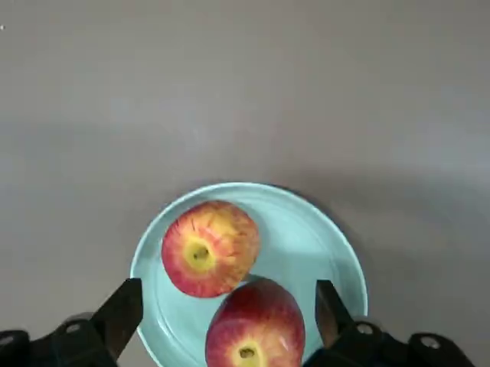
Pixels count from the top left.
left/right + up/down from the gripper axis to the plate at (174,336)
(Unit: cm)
Move the gripper 6.0 cm to the left and 10.1 cm down.
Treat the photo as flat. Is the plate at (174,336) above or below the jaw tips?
The plate at (174,336) appears below the jaw tips in the photo.
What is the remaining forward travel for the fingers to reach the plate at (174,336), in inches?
4.0 in more.
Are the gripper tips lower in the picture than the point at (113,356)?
No.
